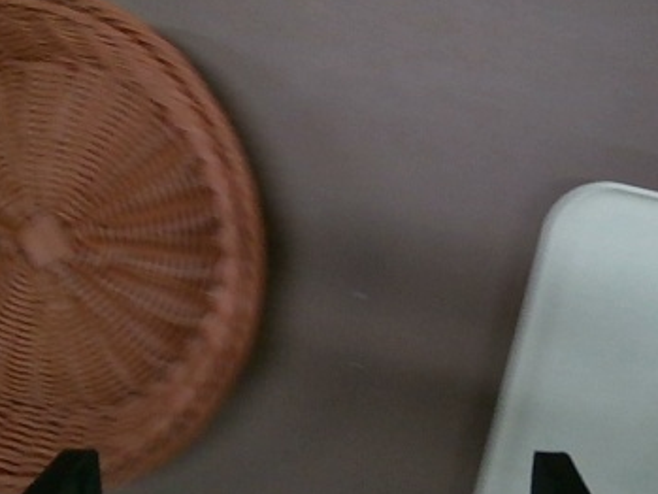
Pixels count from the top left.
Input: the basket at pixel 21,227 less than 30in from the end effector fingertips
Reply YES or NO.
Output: YES
